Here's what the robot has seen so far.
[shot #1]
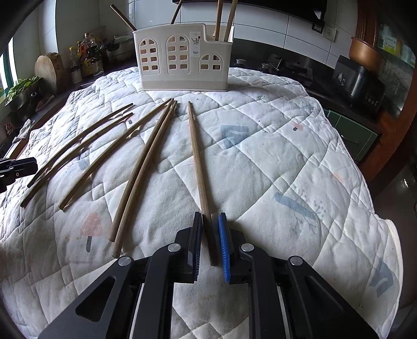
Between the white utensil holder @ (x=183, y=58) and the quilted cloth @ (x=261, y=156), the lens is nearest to the quilted cloth.
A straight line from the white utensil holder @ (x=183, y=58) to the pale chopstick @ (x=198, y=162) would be 22.3 centimetres long.
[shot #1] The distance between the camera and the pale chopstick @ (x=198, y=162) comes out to 16.3 centimetres.
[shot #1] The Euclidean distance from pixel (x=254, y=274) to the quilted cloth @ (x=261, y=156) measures 14.2 centimetres.
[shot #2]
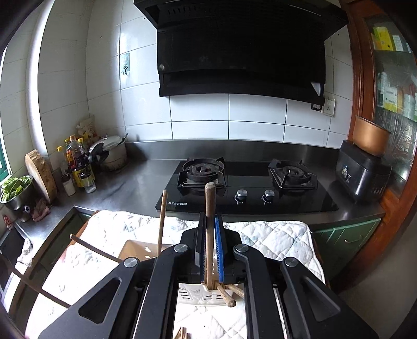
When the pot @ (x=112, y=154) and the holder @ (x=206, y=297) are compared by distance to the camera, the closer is the holder.
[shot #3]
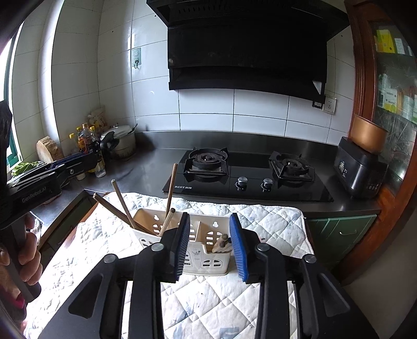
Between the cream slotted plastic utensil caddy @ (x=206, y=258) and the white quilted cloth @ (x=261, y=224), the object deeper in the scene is the white quilted cloth.
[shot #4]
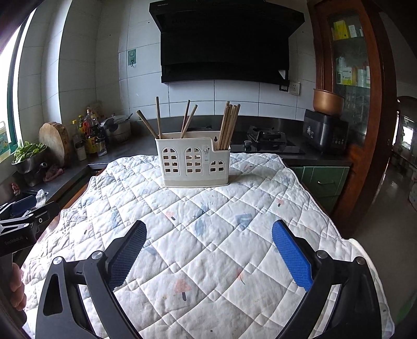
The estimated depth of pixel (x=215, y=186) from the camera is 45.5 centimetres.
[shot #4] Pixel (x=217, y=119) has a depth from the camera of 111.2 centimetres.
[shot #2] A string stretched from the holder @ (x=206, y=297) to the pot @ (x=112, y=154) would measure 85.6 centimetres.
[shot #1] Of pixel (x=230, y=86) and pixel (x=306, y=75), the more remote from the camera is pixel (x=306, y=75).
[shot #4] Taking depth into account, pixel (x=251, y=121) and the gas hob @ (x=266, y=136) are 29.0 centimetres apart.
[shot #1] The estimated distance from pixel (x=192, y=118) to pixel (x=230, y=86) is 17.1 centimetres.
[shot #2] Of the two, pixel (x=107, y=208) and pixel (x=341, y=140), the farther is pixel (x=341, y=140).
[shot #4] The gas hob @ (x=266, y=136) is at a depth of 88.2 centimetres.
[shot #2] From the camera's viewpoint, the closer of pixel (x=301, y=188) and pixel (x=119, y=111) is pixel (x=301, y=188).
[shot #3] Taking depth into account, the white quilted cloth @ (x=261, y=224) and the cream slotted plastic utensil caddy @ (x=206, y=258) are 23.8 centimetres apart.
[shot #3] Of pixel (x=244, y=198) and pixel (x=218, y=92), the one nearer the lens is pixel (x=244, y=198).
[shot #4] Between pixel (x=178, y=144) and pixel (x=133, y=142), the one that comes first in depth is pixel (x=178, y=144).
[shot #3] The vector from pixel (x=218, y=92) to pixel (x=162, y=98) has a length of 34.9 centimetres.
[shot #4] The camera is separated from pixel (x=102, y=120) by 88.5 centimetres.
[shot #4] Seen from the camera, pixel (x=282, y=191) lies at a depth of 41.9 centimetres.
